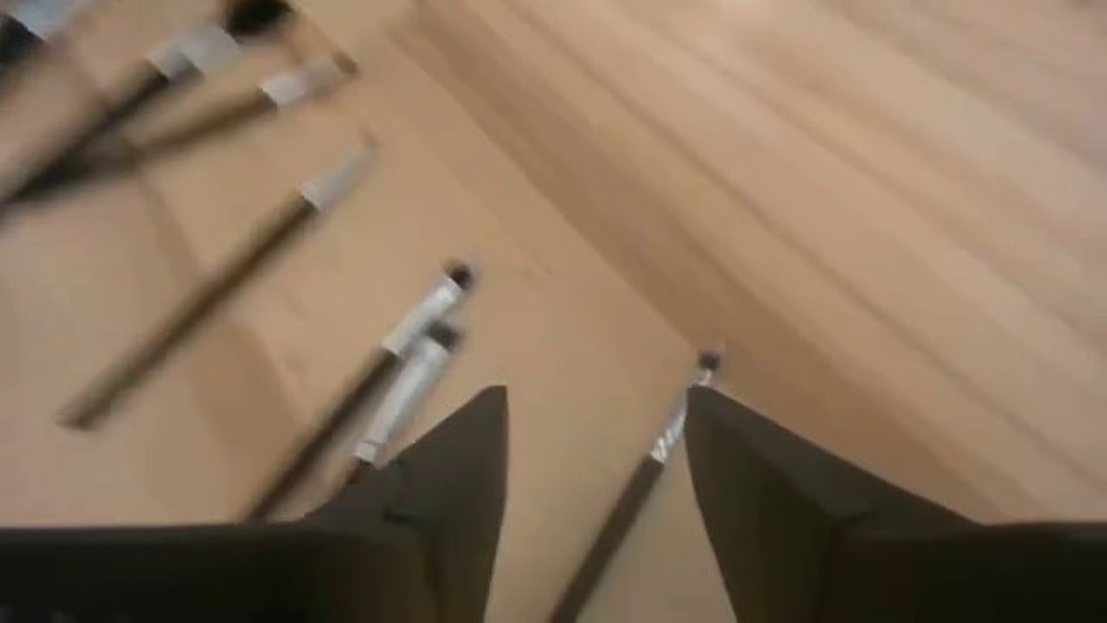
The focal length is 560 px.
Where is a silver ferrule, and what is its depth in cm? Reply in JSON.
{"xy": [417, 379], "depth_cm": 17.4}
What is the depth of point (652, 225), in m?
0.189
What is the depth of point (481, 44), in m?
0.233
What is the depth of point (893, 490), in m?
0.067
